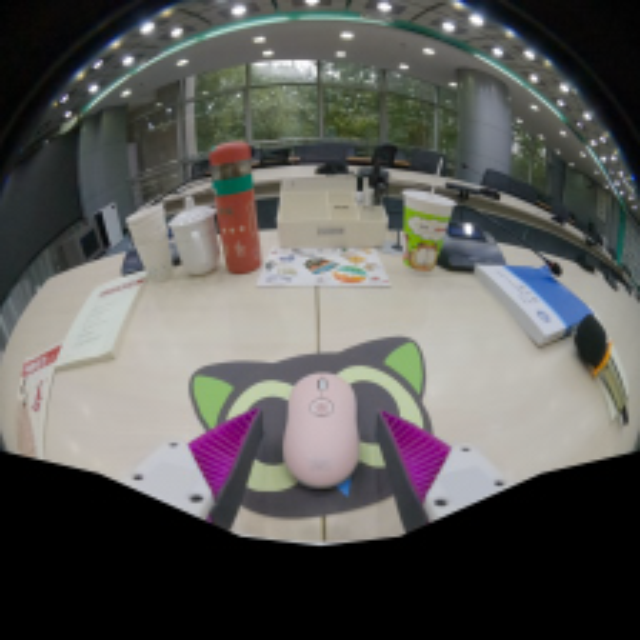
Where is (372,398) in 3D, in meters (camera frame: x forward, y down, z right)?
(0.225, 0.075, 0.050)

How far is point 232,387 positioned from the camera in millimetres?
235

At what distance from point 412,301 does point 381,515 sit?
0.285 metres

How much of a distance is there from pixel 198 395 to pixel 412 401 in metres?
0.212

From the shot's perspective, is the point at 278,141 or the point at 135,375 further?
the point at 278,141

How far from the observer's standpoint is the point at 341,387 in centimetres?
20.0

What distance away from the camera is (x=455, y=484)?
69 mm

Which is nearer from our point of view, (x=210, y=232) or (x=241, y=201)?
(x=241, y=201)

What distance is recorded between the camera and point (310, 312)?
0.329 meters

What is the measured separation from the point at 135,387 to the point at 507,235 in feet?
8.185

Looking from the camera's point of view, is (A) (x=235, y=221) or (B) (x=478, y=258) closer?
(A) (x=235, y=221)

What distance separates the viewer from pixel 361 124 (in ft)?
11.934

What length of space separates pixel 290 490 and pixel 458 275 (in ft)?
1.426

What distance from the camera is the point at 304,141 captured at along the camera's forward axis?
382.5 cm

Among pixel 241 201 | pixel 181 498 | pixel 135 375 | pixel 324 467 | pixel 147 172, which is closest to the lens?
pixel 181 498

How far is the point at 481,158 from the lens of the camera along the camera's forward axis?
248.1 centimetres

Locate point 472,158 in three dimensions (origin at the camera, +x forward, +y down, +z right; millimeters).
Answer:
(2612, -2425, 2302)

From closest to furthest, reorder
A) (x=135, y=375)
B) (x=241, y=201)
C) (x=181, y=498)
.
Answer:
1. (x=181, y=498)
2. (x=135, y=375)
3. (x=241, y=201)

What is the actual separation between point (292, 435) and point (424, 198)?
362mm

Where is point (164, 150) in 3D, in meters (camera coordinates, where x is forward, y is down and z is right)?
(3.192, -3.265, -3.012)

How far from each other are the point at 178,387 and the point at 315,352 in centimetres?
15.8

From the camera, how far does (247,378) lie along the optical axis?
0.800 feet

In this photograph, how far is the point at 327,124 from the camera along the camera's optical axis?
3.627 m
